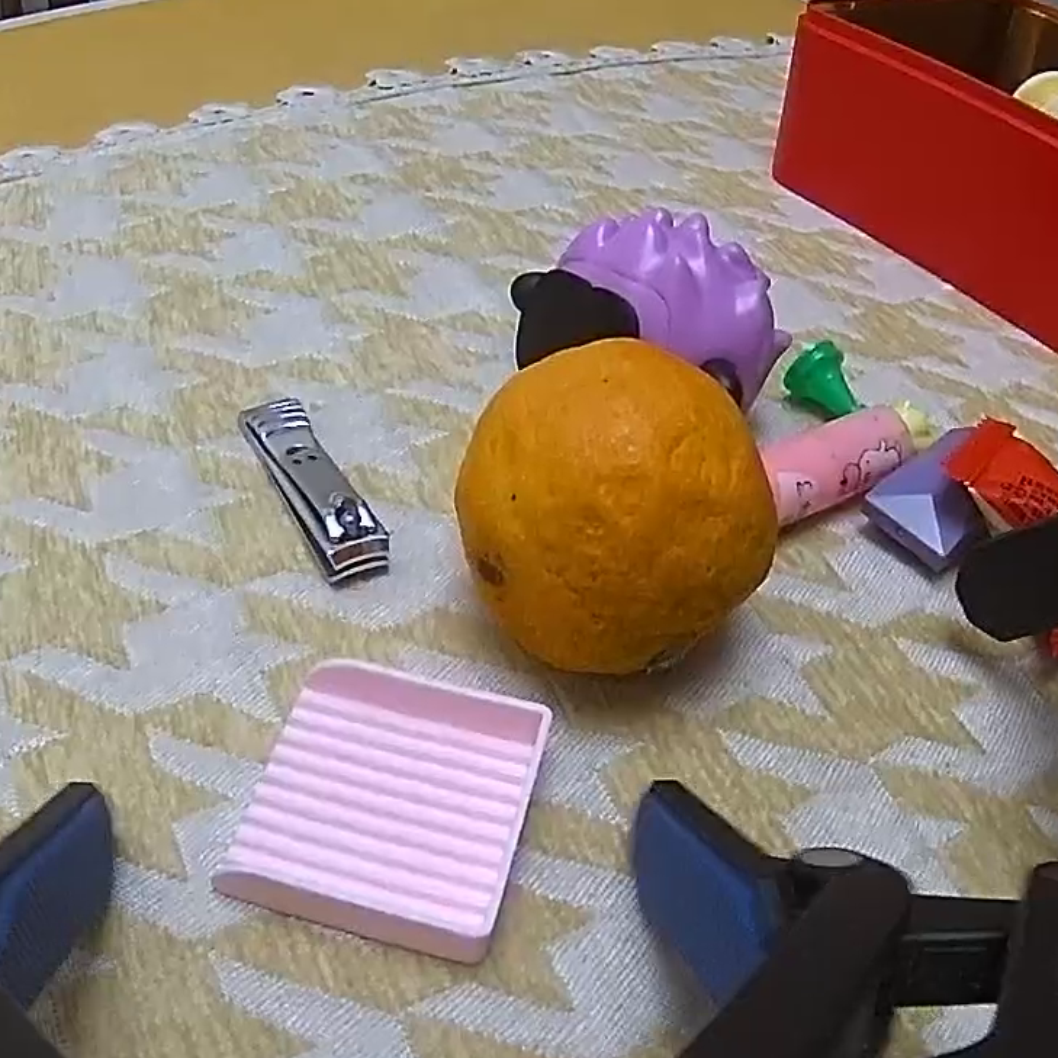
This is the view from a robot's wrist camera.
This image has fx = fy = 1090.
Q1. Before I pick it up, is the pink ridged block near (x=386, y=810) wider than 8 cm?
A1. No.

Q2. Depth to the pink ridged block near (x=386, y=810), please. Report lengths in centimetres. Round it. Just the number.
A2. 16

